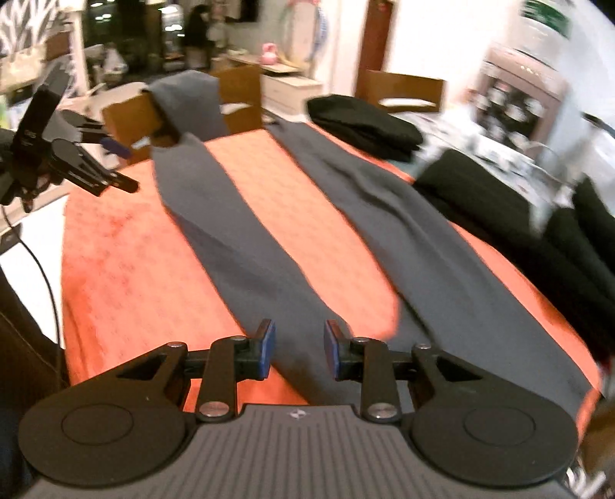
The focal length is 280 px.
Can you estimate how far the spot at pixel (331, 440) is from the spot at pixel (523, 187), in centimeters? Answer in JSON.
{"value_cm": 83.7}

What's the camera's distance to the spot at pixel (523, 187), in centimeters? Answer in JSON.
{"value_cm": 57.9}

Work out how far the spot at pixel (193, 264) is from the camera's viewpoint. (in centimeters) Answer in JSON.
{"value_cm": 32.3}

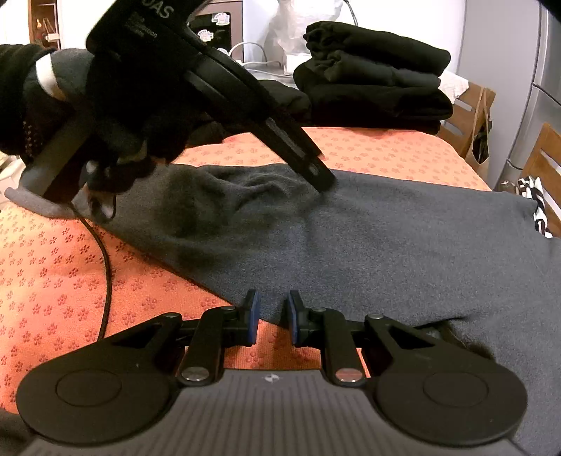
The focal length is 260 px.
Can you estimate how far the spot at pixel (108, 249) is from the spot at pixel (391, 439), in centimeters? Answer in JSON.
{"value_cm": 24.8}

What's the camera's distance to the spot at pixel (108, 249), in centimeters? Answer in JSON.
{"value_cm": 20.9}

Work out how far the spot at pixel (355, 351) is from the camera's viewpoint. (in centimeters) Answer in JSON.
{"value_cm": 6.5}

